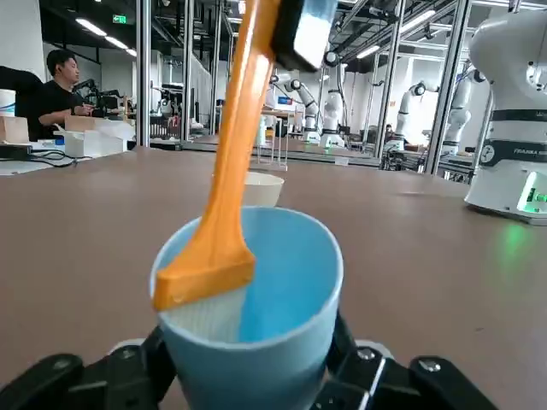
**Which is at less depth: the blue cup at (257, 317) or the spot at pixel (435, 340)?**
the blue cup at (257, 317)

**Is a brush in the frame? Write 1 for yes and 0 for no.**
1

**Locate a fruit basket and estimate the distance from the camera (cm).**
not visible

